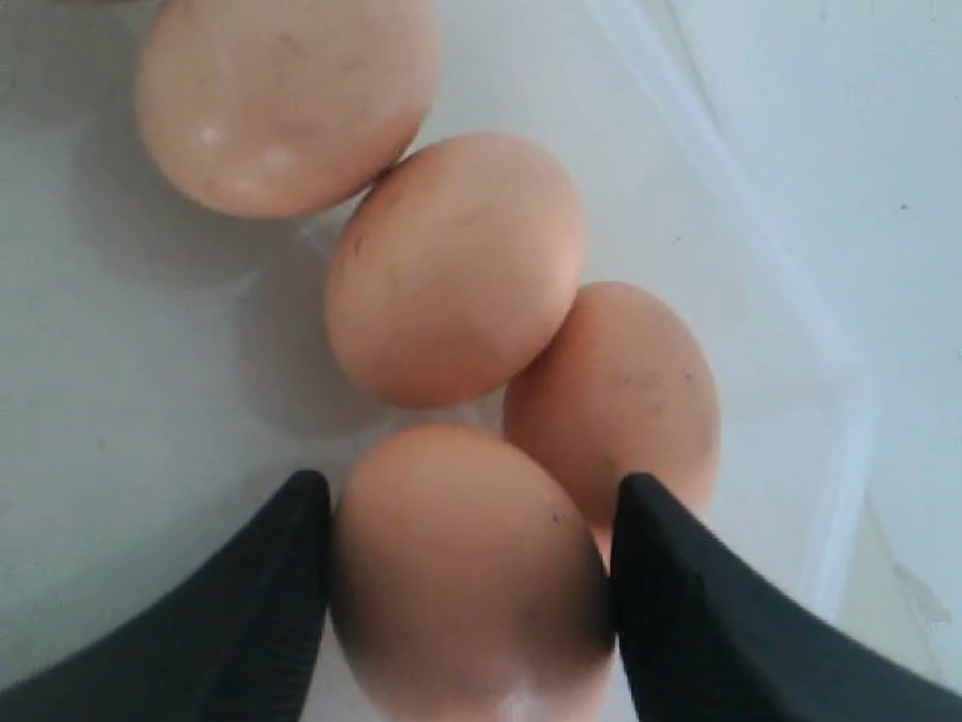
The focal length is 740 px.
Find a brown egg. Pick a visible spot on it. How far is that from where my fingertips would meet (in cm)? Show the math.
Where the fingertips would meet: pixel (475, 525), depth ≈ 12.0 cm
Brown egg: pixel (469, 600), depth ≈ 9.8 cm
Forward = object depth − fingertip depth = 9.8 − 12.0 = -2.2 cm
Right of the fingertips ≈ -0.1 cm
Down from the fingertips ≈ 0.4 cm
Straight-line distance = √(forward² + right² + down²) = √((-2.2)² + (-0.1)² + 0.4²) = 2.2 cm
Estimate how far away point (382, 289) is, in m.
0.110
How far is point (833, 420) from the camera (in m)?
0.251
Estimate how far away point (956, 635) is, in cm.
25.9
